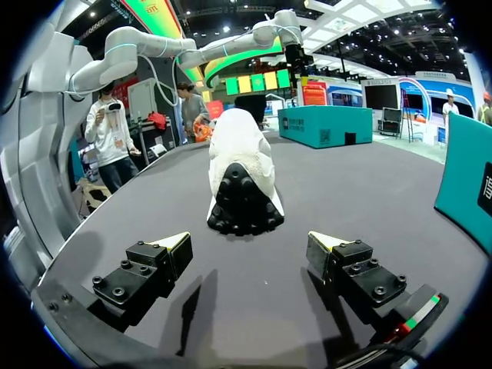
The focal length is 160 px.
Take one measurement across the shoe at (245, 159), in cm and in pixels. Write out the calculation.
True span ≈ 13.2 cm
Opposite edges: (245, 111), (245, 234)
Span in the image = 234 - 111 = 123 px
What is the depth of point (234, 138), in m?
0.153
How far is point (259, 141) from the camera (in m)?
0.158
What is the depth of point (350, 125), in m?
0.471
